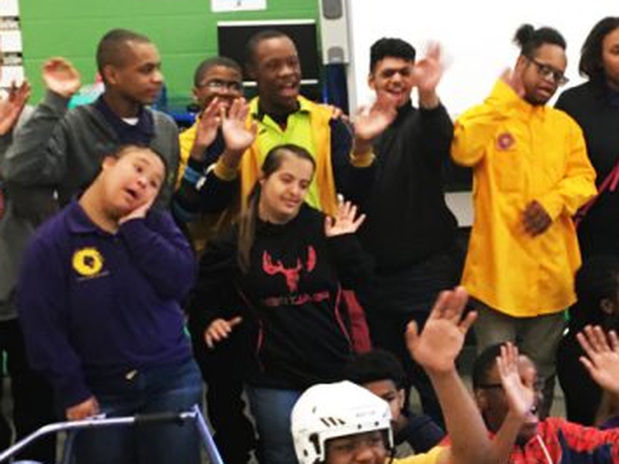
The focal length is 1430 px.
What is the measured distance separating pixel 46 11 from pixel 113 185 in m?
4.59

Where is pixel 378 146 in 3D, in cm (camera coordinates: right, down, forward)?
(23, -28, 467)

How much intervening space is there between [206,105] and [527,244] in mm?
1344

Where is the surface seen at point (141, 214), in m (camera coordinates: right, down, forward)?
(-0.42, -0.04, 3.70)

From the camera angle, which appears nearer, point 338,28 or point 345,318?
point 345,318

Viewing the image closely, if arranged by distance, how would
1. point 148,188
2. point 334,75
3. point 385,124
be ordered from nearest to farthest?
point 148,188 → point 385,124 → point 334,75

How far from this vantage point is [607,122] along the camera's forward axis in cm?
468

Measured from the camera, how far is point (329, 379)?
4065 millimetres

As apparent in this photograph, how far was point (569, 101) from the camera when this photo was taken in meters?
4.77

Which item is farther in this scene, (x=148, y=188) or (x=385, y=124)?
(x=385, y=124)

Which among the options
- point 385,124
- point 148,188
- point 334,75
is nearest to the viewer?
point 148,188

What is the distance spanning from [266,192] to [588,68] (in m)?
1.32

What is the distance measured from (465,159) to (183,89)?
369 cm

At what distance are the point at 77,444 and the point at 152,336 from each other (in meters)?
0.33

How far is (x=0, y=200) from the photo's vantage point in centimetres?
421

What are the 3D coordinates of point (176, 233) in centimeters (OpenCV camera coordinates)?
(-35, 1, 381)

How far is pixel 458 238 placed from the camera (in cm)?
480

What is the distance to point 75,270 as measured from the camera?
12.0 feet

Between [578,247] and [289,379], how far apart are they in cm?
120

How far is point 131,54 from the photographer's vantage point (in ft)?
13.5

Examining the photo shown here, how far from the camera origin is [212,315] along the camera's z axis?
14.3 ft

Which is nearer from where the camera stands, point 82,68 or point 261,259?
point 261,259

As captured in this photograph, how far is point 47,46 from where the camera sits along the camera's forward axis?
26.3 feet
